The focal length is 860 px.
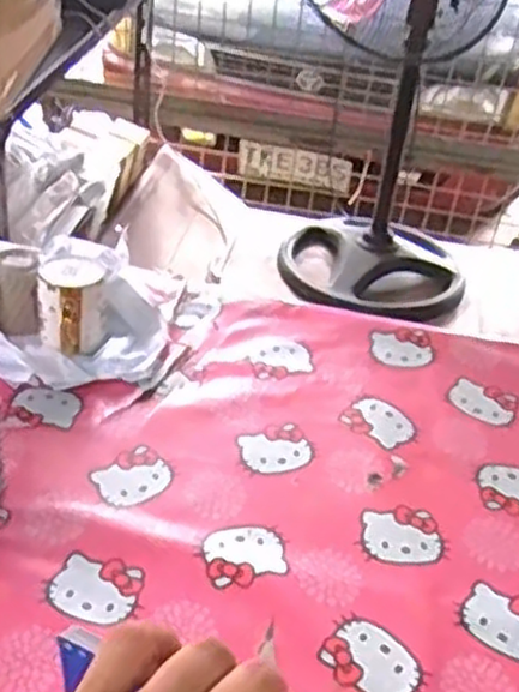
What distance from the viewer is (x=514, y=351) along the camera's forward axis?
1.123 meters

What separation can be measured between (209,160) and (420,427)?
1236mm

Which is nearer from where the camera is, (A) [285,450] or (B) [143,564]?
(B) [143,564]

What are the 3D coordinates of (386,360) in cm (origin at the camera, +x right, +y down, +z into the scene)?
(15.6, 1.9, 107.4)

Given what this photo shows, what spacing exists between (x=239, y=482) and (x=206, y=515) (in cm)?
6.0

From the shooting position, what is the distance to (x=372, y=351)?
107.9 cm

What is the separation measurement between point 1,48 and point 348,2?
2.403ft

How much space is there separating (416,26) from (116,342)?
3.154 ft

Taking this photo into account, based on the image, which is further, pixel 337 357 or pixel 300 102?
pixel 300 102

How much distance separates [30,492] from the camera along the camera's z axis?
0.863 m

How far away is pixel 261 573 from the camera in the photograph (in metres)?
0.781

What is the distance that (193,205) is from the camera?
195.9 centimetres

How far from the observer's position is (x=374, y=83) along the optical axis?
193.3cm

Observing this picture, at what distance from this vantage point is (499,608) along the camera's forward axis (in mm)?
782

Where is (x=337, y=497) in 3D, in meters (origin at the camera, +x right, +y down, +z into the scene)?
(0.079, 0.154, 0.876)

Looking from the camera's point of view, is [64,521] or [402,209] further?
[402,209]

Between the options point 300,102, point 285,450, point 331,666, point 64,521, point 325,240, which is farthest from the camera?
point 300,102

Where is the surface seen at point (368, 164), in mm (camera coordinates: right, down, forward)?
(242, -402, 1968)

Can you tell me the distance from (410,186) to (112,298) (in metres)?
1.196

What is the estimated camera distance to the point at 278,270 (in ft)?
6.102

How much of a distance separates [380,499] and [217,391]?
23.4cm

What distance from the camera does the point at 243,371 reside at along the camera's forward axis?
1036 millimetres

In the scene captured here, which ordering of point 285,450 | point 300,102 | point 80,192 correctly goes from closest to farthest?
point 285,450
point 80,192
point 300,102
